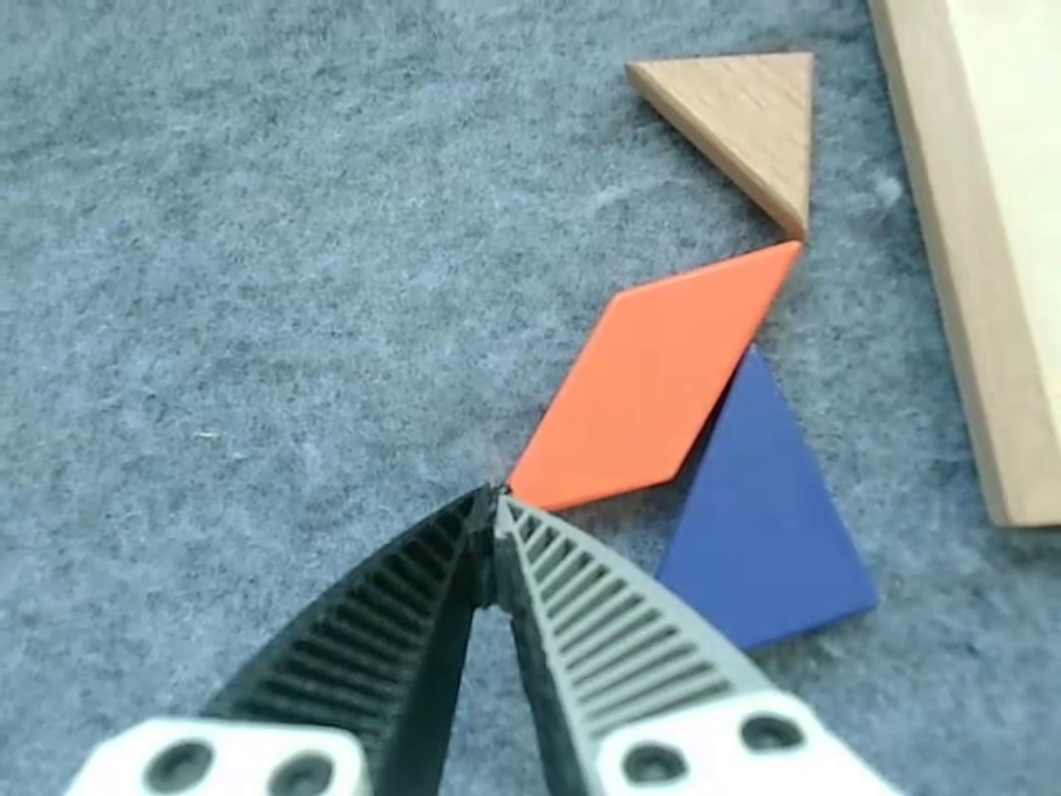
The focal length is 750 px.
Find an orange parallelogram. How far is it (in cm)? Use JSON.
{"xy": [654, 378], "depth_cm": 13.2}
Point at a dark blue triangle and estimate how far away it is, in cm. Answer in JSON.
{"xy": [760, 499], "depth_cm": 12.6}
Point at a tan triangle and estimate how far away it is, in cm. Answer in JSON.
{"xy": [740, 105], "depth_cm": 13.7}
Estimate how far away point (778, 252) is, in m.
0.131
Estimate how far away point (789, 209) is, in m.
0.133
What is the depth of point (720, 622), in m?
0.124
